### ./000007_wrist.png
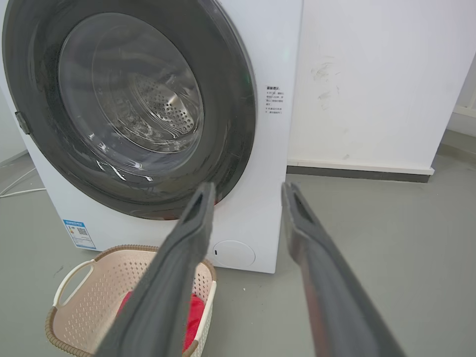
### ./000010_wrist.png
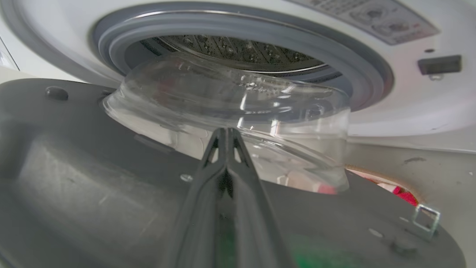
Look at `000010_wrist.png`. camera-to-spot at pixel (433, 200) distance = 51.4 cm
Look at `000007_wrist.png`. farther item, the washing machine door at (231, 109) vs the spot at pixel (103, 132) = The spot at pixel (103, 132)
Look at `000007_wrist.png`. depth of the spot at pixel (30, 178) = 118.8 cm
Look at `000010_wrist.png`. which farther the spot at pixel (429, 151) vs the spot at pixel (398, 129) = The spot at pixel (429, 151)
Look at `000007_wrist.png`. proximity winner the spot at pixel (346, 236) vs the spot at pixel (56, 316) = The spot at pixel (56, 316)
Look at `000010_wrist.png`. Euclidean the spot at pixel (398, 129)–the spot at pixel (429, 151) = 30.4 cm
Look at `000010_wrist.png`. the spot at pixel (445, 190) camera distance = 50.3 cm
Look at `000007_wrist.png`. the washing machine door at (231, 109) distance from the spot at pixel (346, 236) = 65.7 cm
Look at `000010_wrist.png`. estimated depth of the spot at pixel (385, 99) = 24.1 cm
